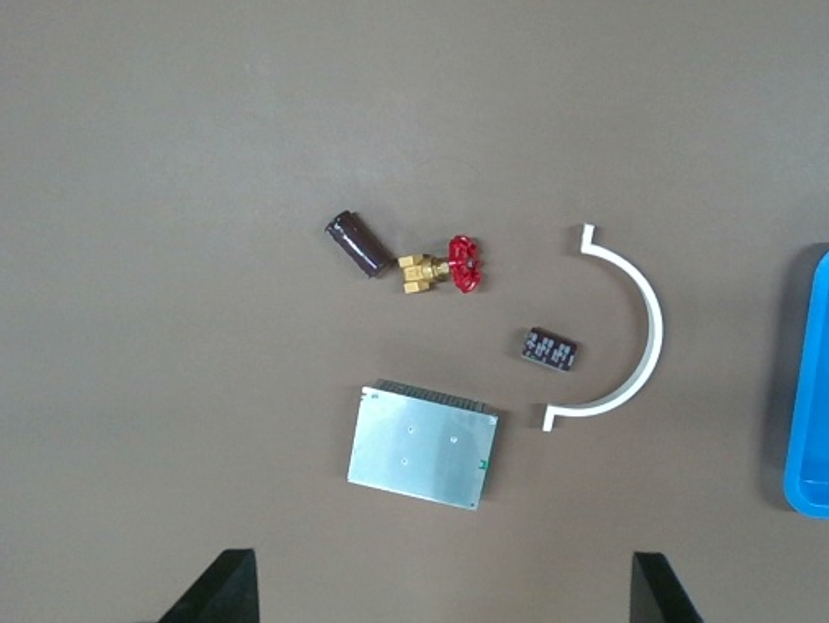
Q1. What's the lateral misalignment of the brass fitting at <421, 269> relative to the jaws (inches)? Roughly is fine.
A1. left by 2in

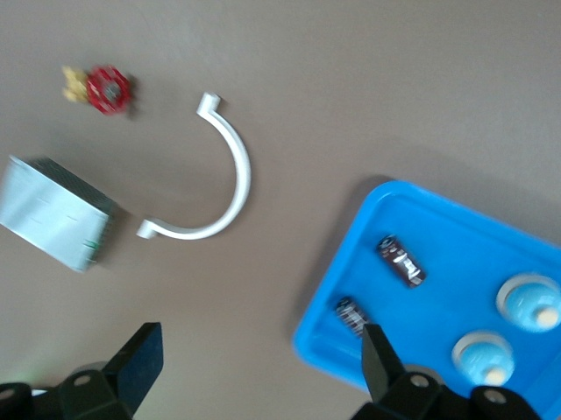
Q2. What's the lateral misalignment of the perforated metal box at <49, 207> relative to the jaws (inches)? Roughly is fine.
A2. left by 11in

